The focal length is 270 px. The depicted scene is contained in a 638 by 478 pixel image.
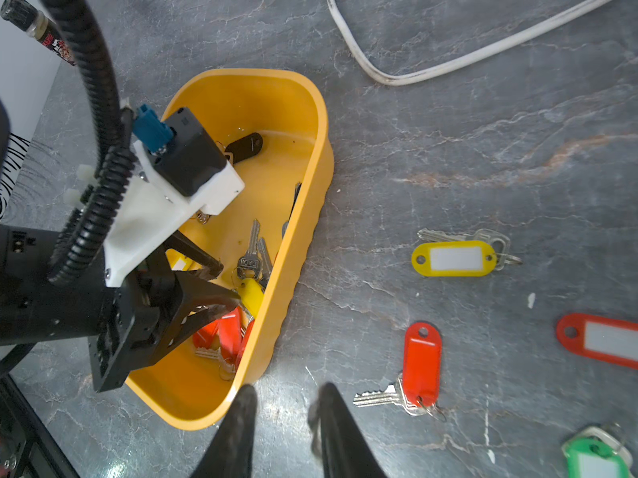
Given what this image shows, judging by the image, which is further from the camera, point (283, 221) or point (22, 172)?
point (22, 172)

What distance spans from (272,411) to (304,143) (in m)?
0.217

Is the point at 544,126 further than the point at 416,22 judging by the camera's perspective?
No

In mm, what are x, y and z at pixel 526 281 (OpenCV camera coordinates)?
(126, 24, 181)

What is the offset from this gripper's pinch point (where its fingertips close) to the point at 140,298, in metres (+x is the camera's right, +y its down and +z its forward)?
(-0.084, -0.020, 0.037)

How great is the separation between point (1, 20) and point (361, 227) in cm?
73.3

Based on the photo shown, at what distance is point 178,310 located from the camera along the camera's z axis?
15.3cm

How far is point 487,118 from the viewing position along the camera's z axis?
0.206 meters

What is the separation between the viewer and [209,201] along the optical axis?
14.4 cm

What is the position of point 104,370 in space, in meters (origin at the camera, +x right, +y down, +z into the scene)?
(-0.117, 0.067, 0.133)

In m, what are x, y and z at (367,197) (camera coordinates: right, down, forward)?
(0.037, -0.031, 0.222)

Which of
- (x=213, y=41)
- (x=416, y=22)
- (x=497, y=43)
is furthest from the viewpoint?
(x=213, y=41)

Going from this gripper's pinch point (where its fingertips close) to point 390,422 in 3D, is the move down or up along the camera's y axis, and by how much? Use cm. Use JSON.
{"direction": "down", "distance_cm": 6.6}

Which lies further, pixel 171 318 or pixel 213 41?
pixel 213 41

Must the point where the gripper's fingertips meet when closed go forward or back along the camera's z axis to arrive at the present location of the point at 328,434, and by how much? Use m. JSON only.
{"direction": "back", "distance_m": 0.019}

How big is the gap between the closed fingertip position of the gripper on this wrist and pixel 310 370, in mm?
125

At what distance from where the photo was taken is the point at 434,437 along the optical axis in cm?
18.1

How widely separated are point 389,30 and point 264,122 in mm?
133

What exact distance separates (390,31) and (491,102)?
10.6cm

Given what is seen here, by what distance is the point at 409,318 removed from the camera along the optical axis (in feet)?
0.647

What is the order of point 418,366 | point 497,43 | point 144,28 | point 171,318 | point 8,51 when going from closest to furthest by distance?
point 171,318 < point 418,366 < point 497,43 < point 144,28 < point 8,51

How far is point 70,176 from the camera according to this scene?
1.246 feet

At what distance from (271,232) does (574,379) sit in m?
0.215

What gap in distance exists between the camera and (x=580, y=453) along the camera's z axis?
0.158 metres

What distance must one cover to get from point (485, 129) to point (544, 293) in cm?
10.8

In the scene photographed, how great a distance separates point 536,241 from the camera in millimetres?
184

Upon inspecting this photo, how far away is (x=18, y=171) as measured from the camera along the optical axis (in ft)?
1.527
